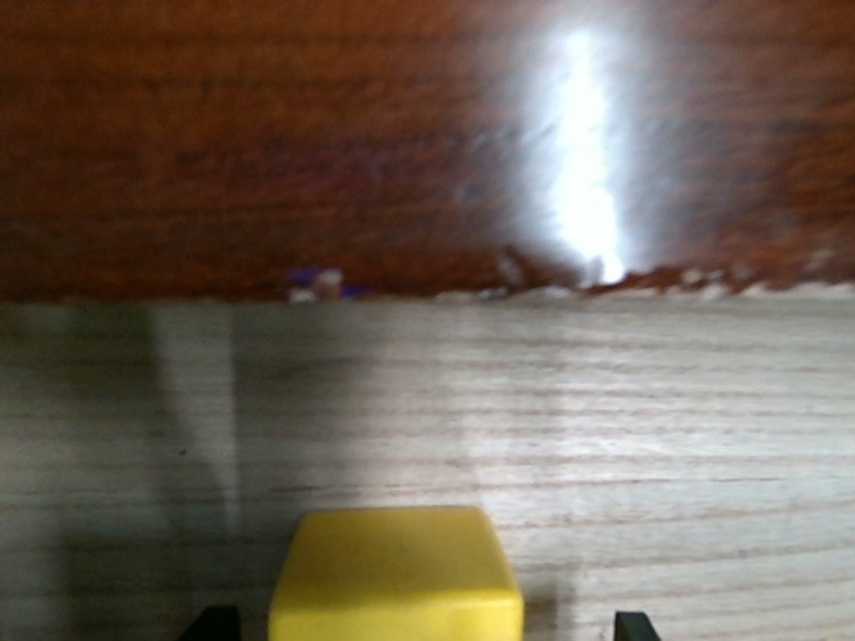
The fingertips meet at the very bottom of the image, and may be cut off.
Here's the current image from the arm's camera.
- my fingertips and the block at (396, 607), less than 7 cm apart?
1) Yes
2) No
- 1
